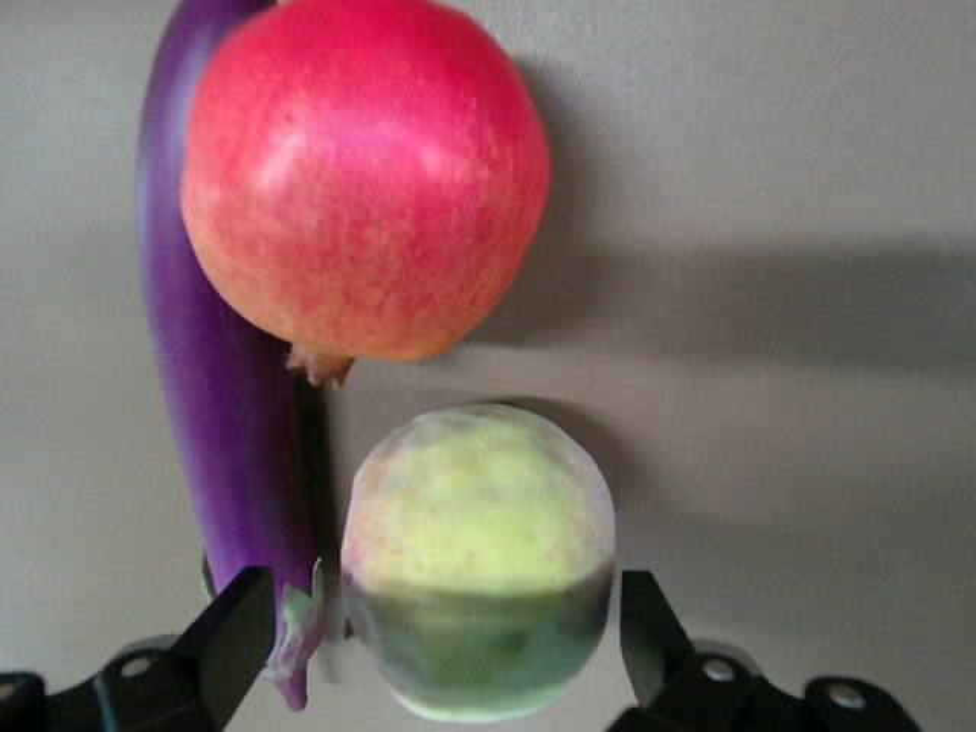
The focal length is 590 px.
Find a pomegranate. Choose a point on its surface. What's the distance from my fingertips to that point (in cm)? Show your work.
Where the fingertips would meet: at (452, 583), depth: about 16.4 cm
Pomegranate: at (368, 168), depth: about 9.8 cm
Forward = object depth - fingertip depth = 9.8 - 16.4 = -6.6 cm
Right of the fingertips: about -1.0 cm
Down from the fingertips: about -9.3 cm
Total distance = sqrt(forward^2 + right^2 + down^2) = sqrt((-6.6)^2 + (-1.0)^2 + (-9.3)^2) = 11.4 cm
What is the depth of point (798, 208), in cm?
14.1
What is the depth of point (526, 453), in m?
0.135
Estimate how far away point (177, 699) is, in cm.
9.7
